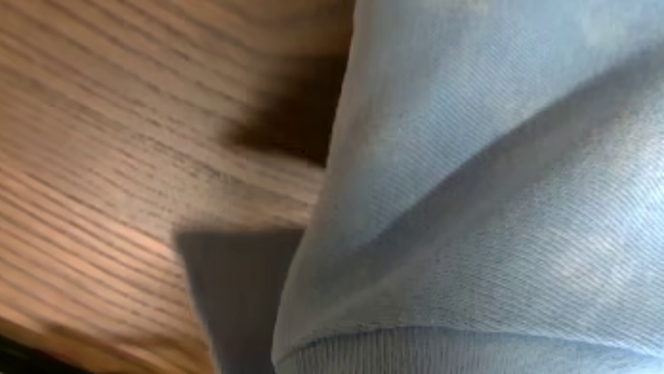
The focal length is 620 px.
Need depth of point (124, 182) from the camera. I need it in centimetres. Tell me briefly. 23.7 centimeters or so.
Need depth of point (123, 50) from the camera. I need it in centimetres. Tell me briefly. 21.4 centimeters or so.
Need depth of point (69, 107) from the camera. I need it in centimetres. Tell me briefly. 22.4 centimeters or so.
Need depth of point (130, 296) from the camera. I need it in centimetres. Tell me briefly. 26.1 centimeters or so.
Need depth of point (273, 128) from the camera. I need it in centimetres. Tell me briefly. 22.6 centimeters or so.
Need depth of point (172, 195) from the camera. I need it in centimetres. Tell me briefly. 23.9 centimeters or so.
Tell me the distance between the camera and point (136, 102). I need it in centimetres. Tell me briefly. Roughly 22.3 centimeters from the viewpoint.
